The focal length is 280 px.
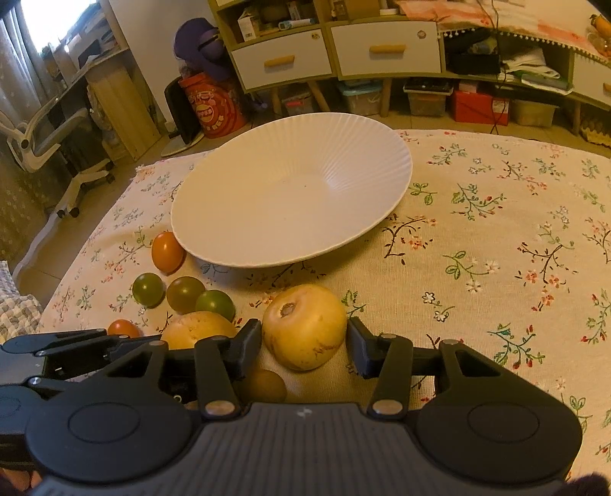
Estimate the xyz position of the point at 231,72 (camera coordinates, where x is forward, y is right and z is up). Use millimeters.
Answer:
(1015, -313, 816)

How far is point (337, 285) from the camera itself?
0.617ft

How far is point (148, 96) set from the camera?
142.3 centimetres

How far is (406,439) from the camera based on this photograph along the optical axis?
4.3cm

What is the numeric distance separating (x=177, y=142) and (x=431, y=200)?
4.967 ft

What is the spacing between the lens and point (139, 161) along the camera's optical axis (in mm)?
1429

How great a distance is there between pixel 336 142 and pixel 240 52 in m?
0.92

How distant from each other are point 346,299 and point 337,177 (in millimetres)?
123

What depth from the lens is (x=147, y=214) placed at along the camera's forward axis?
303mm

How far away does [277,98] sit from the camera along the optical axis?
102.1 centimetres

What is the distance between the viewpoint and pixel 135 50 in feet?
3.56

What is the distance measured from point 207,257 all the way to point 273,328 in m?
0.07

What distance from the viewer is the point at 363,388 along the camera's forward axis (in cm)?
14.0

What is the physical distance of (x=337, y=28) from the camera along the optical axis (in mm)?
706

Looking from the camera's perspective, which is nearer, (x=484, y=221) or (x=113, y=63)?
(x=484, y=221)

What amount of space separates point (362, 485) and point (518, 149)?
0.34 metres

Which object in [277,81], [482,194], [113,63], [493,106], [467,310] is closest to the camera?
[467,310]

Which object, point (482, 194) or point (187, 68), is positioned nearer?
point (482, 194)

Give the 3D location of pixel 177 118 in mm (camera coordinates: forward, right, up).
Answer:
(1109, -581, 656)

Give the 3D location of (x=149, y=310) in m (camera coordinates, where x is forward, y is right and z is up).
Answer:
(0.223, -0.135, -0.045)

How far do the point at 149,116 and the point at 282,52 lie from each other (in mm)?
1147

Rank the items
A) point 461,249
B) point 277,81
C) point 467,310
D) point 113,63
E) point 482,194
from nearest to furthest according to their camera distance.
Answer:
point 467,310 → point 461,249 → point 482,194 → point 277,81 → point 113,63
